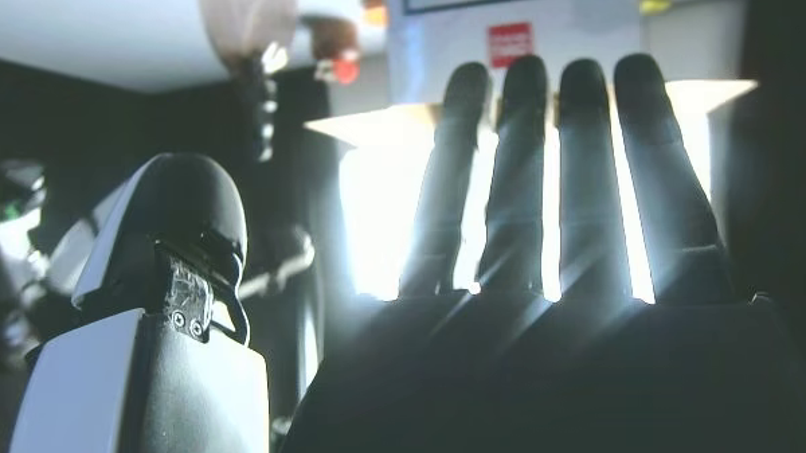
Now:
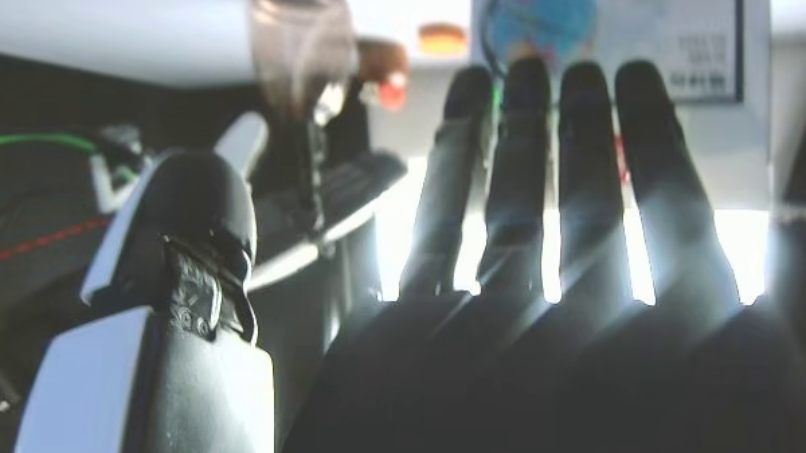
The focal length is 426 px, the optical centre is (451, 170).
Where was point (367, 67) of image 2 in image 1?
[320, 45]
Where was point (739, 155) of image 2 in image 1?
[616, 31]
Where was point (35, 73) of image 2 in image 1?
[0, 74]
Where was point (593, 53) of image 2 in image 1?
out of view
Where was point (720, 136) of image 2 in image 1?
[599, 17]
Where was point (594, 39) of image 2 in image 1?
out of view
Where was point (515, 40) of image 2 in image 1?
out of view
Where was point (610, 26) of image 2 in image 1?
out of view
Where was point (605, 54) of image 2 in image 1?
out of view
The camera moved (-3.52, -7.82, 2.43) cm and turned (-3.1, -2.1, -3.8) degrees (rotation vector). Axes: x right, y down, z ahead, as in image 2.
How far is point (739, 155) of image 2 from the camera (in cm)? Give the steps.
Match in image 1: (616, 31)
Lens distortion: small
With the camera's turn undone = (616, 31) rotated by (3.1, 2.1, 3.8) degrees = (648, 15)
Parallax in y = 15 - 155 = -140 px
Pixels from centre = 15 - 170 = -155 px
Depth = (focal length * move down - pixels from centre * move ahead) / parallax = (426 * (-7.82) - (-155) * 2.43) / (-140) = (-3331.32 - (-376.65)) / (-140) = -2954.67 / (-140) = 21.1 cm
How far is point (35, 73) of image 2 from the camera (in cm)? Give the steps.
Match in image 1: (0, 74)
Lens distortion: too large to triangulate
Depth ~ 57.9 cm
